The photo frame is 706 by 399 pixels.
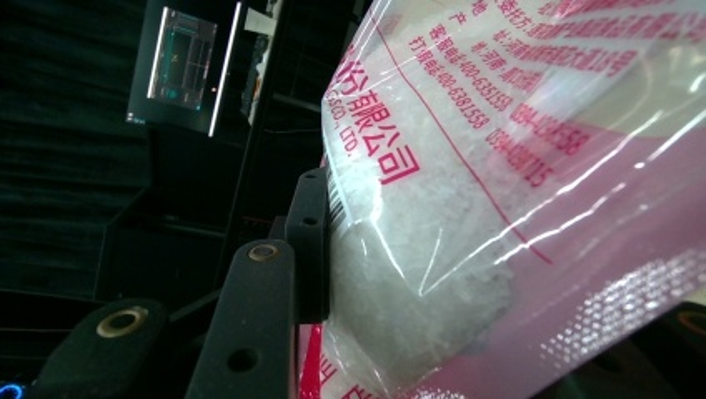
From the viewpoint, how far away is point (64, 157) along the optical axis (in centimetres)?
186.7

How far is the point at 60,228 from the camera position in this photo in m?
1.953

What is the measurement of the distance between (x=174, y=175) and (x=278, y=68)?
2.919 feet

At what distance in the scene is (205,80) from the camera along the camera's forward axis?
1593 mm

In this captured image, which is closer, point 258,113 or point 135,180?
point 258,113

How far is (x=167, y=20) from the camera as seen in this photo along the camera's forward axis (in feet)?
4.964

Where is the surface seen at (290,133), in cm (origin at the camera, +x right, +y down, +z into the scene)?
(-28.6, -30.3, 165.9)

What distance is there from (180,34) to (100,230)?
1.199 m

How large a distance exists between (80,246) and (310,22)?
5.756 ft

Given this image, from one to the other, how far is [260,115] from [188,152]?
0.679 meters

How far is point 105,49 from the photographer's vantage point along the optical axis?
1.770m

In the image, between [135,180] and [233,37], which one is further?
[135,180]

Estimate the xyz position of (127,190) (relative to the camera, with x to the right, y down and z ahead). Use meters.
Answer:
(-1.236, -0.052, 1.970)

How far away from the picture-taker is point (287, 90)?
5.928ft

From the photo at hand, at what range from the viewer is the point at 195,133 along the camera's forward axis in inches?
66.10

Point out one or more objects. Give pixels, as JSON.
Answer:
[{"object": "bag", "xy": [467, 206]}]

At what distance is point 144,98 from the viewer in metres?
1.579

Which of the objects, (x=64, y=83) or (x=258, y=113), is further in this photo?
(x=64, y=83)
